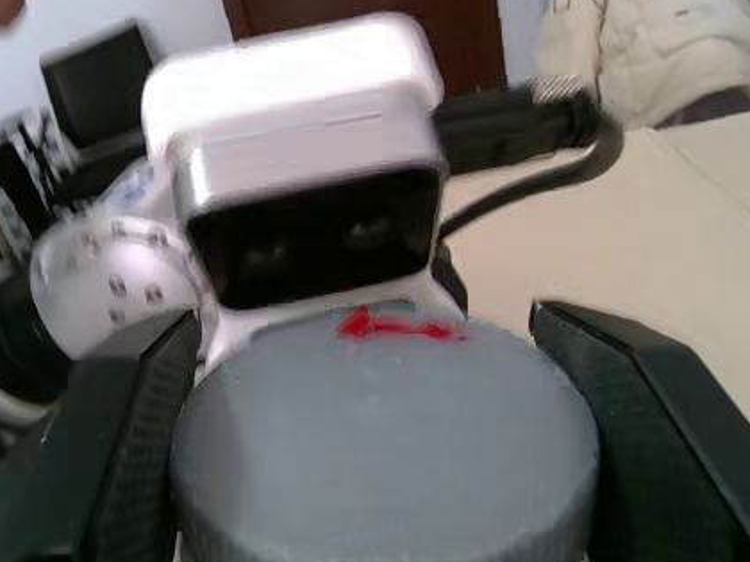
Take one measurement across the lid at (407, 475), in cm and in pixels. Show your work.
Real size ≈ 4.3 cm
Edge pixels: (174, 475), (595, 475)
Apparent size = 595 - 174 = 421 px
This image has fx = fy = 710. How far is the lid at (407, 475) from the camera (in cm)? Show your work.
Depth = focal length · real size / apparent size = 710 · 4.3 / 421 = 7.3 cm
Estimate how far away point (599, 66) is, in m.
1.185
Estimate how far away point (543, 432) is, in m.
0.070
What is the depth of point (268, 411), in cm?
7.9
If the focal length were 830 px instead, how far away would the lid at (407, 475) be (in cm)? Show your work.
Depth = focal length · real size / apparent size = 830 · 4.3 / 421 = 8.5 cm
